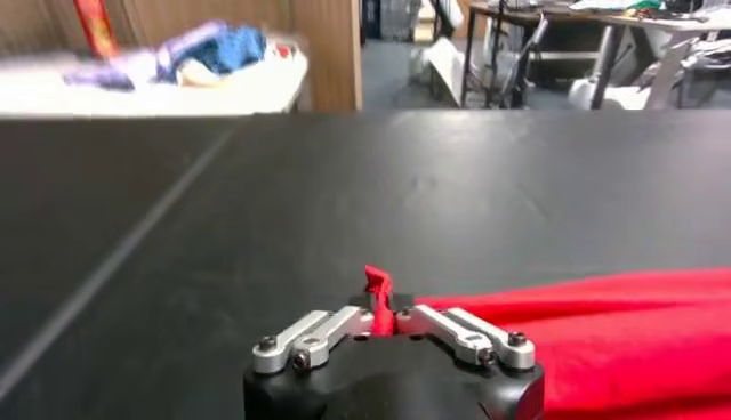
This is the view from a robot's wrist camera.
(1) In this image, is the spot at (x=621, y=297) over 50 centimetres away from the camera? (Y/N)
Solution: N
